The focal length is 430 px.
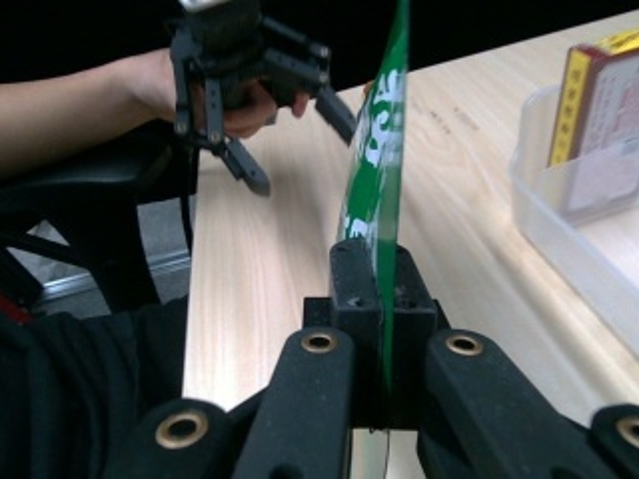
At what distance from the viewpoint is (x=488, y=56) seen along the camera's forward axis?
0.533 meters

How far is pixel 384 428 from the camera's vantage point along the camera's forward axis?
81 mm

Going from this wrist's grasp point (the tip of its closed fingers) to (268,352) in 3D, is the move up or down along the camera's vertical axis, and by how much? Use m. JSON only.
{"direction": "down", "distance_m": 0.067}

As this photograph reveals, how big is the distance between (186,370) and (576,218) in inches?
11.42

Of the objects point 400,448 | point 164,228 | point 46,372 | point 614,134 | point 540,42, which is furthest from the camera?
point 164,228

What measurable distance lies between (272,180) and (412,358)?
37.3cm

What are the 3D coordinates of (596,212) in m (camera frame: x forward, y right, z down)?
(0.303, 0.195, -0.019)

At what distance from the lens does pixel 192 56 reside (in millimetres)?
291

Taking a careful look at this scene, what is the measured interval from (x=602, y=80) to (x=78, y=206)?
0.452 meters

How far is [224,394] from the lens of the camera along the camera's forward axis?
0.274 m

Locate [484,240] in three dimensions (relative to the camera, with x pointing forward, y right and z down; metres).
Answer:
(0.319, 0.122, 0.001)

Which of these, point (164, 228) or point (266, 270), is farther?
point (164, 228)

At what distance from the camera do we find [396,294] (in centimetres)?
8.2

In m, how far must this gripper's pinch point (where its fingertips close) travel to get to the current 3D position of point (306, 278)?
0.220

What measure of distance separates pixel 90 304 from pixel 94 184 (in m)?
1.051

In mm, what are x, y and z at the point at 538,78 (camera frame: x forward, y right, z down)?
(471, 239, -176)

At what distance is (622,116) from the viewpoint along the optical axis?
0.841ft

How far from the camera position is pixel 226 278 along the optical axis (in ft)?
1.144

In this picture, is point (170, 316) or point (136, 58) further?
point (170, 316)

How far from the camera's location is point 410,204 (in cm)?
36.7

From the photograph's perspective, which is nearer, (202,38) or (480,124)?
(202,38)

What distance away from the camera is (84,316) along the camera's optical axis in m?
1.275

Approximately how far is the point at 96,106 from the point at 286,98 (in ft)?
0.605

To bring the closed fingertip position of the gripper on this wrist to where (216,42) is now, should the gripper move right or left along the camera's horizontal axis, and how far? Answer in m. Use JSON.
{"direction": "left", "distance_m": 0.078}

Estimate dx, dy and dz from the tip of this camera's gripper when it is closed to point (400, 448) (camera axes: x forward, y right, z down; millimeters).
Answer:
(115, 33, 101)

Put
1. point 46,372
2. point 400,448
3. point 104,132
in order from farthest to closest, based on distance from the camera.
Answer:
1. point 104,132
2. point 46,372
3. point 400,448

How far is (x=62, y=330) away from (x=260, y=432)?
386 mm
